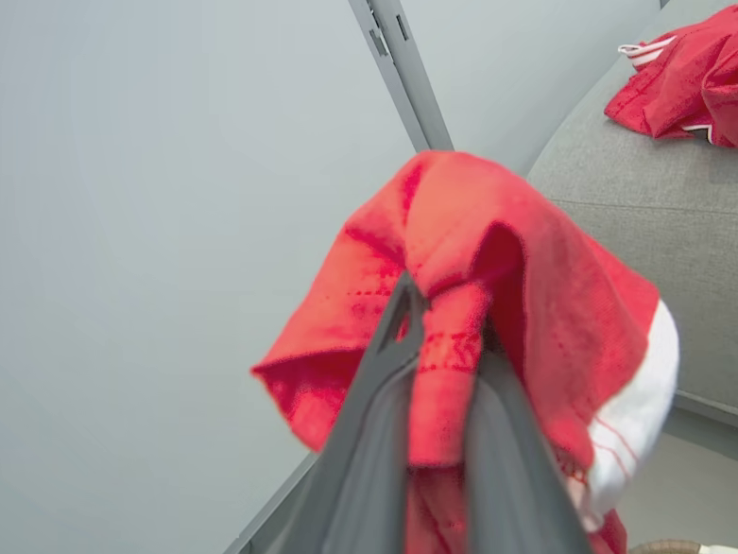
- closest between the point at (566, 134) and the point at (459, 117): the point at (566, 134)
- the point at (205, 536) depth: 654 mm
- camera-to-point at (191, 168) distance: 554 mm
